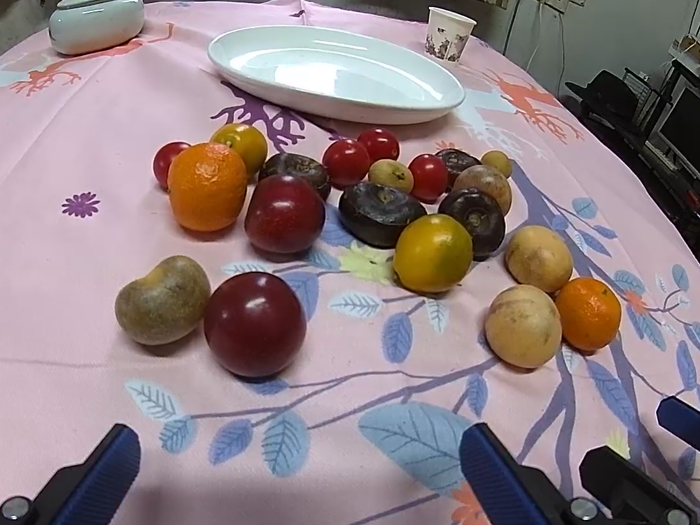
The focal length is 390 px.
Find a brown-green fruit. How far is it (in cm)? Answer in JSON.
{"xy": [163, 300], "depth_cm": 13.7}
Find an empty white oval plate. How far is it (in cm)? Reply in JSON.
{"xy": [334, 73], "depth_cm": 35.4}
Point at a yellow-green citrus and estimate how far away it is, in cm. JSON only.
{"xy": [433, 254], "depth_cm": 17.3}
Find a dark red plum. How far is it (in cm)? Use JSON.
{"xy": [254, 324], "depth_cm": 13.5}
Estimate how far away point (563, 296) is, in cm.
18.6
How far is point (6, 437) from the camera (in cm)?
12.2
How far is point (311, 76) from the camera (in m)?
0.340
